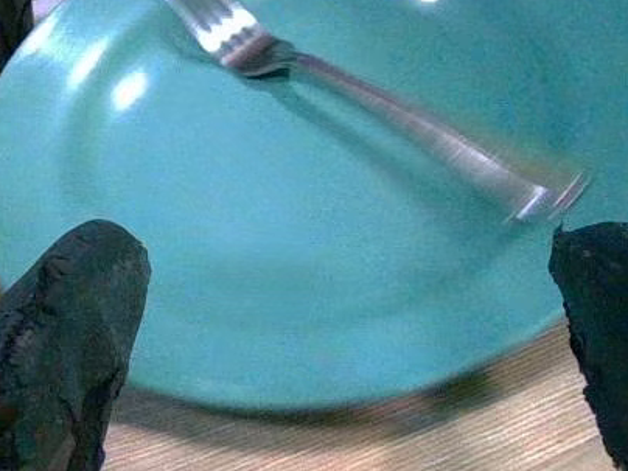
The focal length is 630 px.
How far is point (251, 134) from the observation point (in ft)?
0.74

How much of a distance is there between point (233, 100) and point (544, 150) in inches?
4.49

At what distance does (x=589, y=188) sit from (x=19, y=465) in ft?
0.54

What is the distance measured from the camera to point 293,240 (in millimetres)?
192

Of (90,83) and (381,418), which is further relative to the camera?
(90,83)

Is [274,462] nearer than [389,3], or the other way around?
[274,462]

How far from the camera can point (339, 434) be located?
152 millimetres

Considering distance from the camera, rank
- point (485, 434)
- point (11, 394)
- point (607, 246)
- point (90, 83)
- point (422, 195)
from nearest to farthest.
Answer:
point (11, 394), point (607, 246), point (485, 434), point (422, 195), point (90, 83)

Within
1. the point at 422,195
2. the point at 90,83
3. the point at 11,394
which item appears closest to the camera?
the point at 11,394

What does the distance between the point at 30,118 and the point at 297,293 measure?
125 mm

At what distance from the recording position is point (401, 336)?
0.16 metres

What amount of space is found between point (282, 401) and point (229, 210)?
0.07 meters

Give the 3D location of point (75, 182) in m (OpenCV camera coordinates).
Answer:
(-0.082, -0.018, 0.216)

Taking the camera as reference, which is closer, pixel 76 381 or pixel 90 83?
pixel 76 381

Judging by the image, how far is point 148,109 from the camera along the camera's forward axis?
24.2 centimetres

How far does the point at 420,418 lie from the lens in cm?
15.3

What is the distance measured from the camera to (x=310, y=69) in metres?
0.24

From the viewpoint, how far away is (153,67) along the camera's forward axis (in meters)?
0.25

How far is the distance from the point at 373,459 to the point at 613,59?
14.8 cm

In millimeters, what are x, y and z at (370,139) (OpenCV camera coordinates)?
(19, -33, 214)

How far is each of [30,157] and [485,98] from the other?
0.16 metres

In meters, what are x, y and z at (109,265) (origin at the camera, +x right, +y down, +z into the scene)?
(-0.029, 0.004, 0.089)

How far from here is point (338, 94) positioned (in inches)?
9.08
